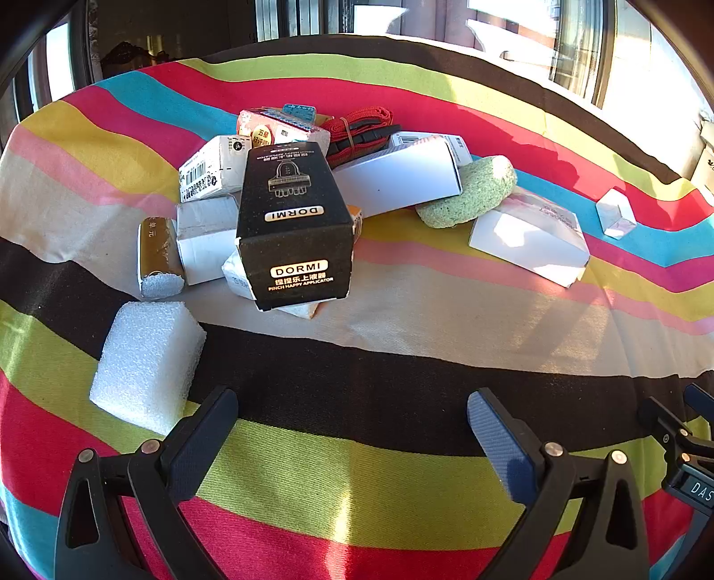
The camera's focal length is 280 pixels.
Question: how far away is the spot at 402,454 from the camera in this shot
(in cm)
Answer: Its depth is about 9.9 centimeters.

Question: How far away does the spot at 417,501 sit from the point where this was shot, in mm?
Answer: About 87 millimeters from the camera.

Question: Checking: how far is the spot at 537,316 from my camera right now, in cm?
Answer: Estimated at 14.0 centimeters.

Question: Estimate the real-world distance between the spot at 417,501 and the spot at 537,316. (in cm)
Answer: Roughly 12.4 centimeters in a straight line.

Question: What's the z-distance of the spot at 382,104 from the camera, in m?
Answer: That's 0.249 meters.

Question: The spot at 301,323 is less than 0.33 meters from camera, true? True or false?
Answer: true

